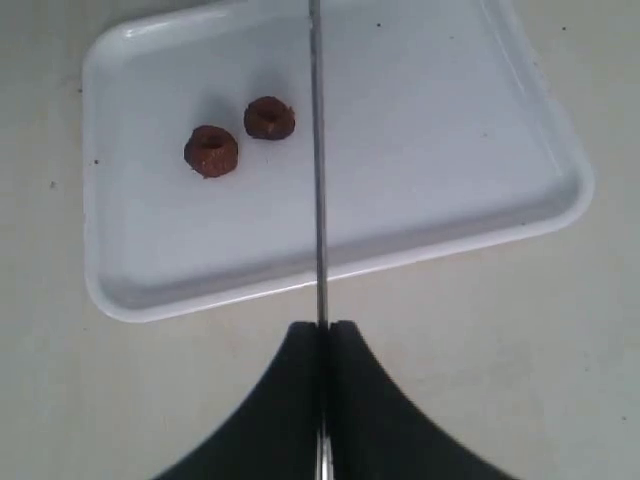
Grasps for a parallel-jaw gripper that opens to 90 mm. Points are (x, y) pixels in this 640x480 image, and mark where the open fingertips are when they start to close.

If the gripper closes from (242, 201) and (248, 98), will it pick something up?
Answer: No

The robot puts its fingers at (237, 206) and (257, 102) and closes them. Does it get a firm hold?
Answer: No

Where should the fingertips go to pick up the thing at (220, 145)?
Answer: [[210, 204], [224, 117]]

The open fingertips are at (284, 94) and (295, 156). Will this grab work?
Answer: Yes

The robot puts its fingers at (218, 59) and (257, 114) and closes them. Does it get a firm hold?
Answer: No

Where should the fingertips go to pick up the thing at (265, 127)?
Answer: [[227, 104], [321, 151]]

